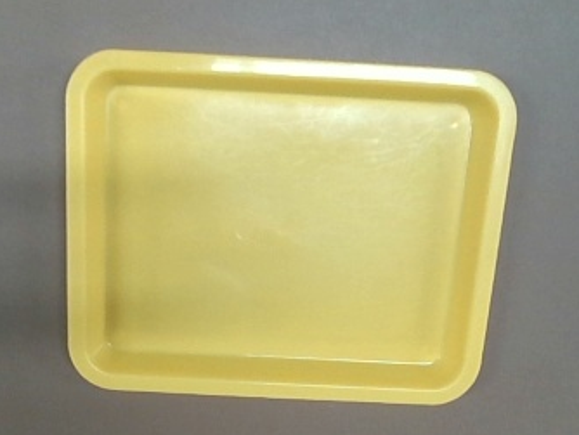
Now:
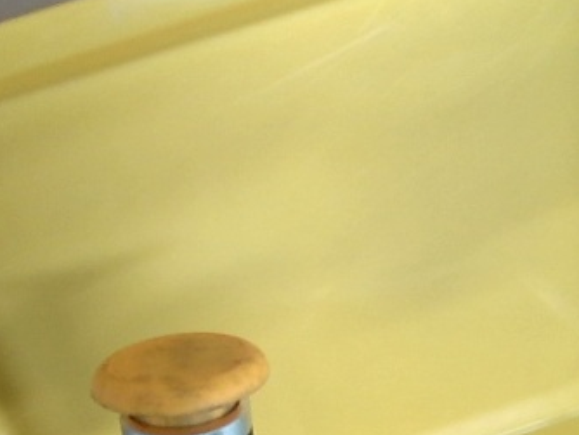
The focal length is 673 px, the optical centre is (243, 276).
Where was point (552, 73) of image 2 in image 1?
[421, 164]
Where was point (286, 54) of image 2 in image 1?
[302, 111]
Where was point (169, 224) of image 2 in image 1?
[224, 168]
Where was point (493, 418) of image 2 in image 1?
[353, 346]
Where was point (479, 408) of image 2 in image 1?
[347, 336]
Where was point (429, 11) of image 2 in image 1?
[369, 115]
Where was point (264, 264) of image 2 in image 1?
[260, 205]
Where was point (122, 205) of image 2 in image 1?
[207, 151]
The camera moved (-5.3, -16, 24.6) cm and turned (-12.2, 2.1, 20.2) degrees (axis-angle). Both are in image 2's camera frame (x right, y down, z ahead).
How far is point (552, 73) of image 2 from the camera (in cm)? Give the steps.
Match in image 1: (421, 164)
Lens distortion: small
Corrected for the turn = (421, 164) rotated by (12.2, -2.1, -20.2) degrees = (328, -42)
Shift in x = 328 − 552 = -224 px
Pixels from centre = 328 − 243 = 85 px
Depth = (focal length × move right − pixels from centre × move ahead) ÷ shift = (673 × (-5.3) − 85 × 24.6) ÷ (-224) = (-3566.9 − 2091) ÷ (-224) = -5657.9 ÷ (-224) = 25.3 cm
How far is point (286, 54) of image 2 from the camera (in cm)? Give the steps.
Match in image 1: (302, 111)
Lens distortion: small
Corrected for the turn = (302, 111) rotated by (12.2, -2.1, -20.2) degrees = (190, -56)
Shift in y = -56 − 54 = -110 px
Pixels from centre = -56 − 276 = -332 px
Depth = (focal length × move down − pixels from centre × move ahead) ÷ shift = (673 × (-16) − (-332) × 24.6) ÷ (-110) = (-10768 − (-8167.2)) ÷ (-110) = -2600.8 ÷ (-110) = 23.6 cm
